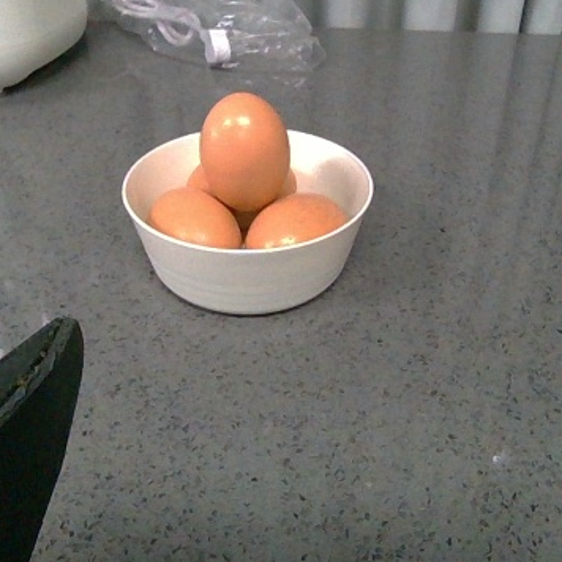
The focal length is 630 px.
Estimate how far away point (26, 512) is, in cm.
8.4
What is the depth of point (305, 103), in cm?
51.4
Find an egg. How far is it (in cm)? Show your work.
Position in the image: (297, 218)
Opposite edges: (246, 235), (336, 205)
Size in the image = √((336 - 246)² + (235 - 205)²) = 95 px
Real size ≈ 4.4 cm
Distance from the camera = focal length × real size / size in the image = 630 × 4.4 / 95 = 29.2 cm
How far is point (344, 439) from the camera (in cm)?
23.0
